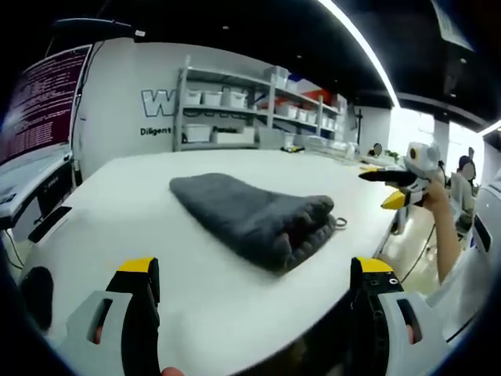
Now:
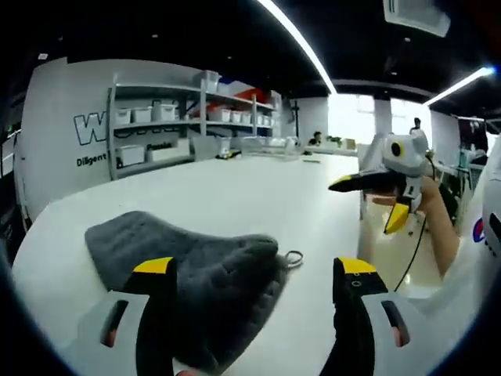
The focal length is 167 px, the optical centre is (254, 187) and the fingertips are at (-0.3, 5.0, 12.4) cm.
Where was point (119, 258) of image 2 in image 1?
[212, 199]
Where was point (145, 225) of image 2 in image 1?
[234, 182]
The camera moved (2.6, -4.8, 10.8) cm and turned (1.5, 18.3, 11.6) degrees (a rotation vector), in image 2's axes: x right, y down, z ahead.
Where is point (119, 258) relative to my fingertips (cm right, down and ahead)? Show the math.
In image 1: (212, 199)
Lens distortion: too large to triangulate
Depth by eye ≈ 15.9 cm
Right of the camera ≈ -18.8 cm
Down from the camera ≈ 10.0 cm
From the fingertips = (right, down, depth) - fingertips = (-18.8, 10.0, 15.9) - (-0.3, 5.0, 12.4) = (-18.5, 5.0, 3.5) cm
Would closing now pinch that exact spot? no
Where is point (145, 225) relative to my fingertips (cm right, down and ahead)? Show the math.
In image 1: (234, 182)
Lens distortion: too large to triangulate
Depth by eye ≈ 25.0 cm
Right of the camera ≈ -19.6 cm
Down from the camera ≈ 7.0 cm
From the fingertips = (right, down, depth) - fingertips = (-19.6, 7.0, 25.0) - (-0.3, 5.0, 12.4) = (-19.3, 2.0, 12.6) cm
Would closing now pinch that exact spot? no
